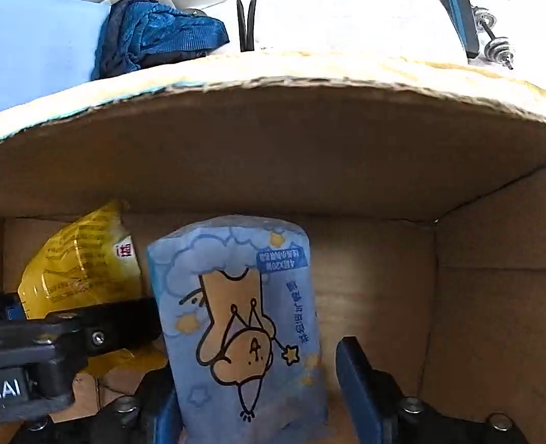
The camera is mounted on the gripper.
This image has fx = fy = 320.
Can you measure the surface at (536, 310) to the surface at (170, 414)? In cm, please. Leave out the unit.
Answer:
10.7
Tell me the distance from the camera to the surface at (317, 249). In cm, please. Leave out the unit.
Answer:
15.2
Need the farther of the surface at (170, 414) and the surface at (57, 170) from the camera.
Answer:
surface at (57, 170)
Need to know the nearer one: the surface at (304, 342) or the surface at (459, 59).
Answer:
surface at (304, 342)
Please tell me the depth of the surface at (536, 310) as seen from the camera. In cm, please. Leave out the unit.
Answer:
5.9
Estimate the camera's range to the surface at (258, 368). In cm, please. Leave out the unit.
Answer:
9.9
